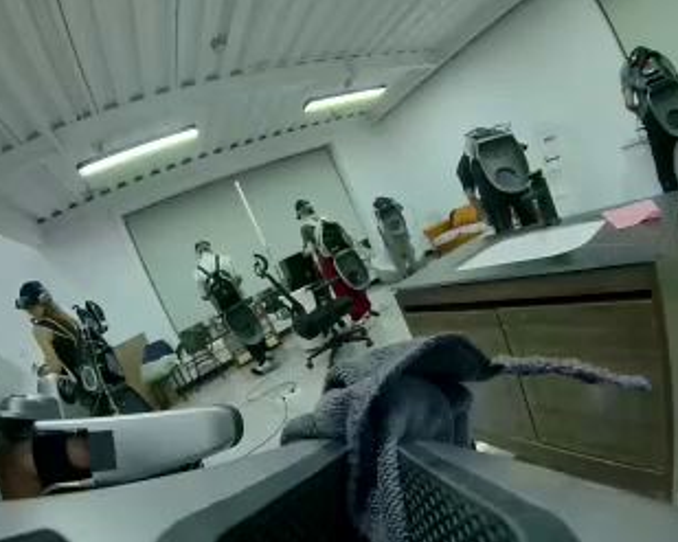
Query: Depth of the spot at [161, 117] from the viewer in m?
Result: 2.89
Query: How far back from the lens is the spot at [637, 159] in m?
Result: 2.38
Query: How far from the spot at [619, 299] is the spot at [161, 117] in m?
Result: 3.61
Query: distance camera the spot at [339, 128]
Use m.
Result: 5.44
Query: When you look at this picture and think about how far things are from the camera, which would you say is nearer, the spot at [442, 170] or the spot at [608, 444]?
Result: spot at [608, 444]
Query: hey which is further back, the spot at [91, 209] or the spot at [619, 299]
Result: spot at [91, 209]
